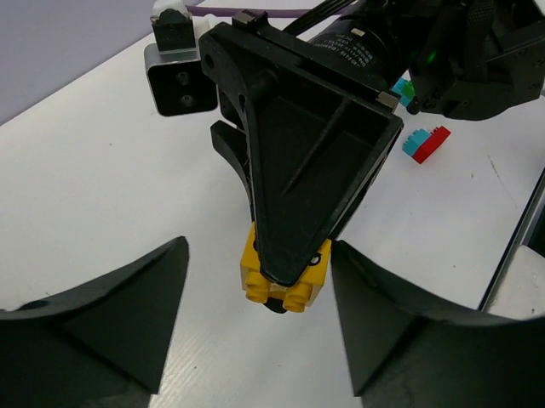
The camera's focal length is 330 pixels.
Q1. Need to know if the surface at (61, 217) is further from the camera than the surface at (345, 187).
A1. Yes

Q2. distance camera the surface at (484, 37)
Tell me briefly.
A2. About 18.9 cm.

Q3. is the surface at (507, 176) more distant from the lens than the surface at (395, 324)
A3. Yes

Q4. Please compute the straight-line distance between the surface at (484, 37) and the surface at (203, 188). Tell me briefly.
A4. roughly 37.3 cm

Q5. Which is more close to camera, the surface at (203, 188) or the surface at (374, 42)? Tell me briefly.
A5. The surface at (374, 42).

